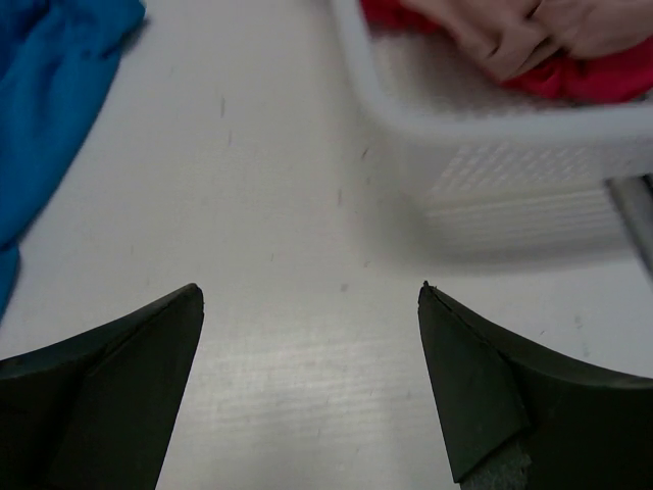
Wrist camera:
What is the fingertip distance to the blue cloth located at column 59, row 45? Roughly 14 inches
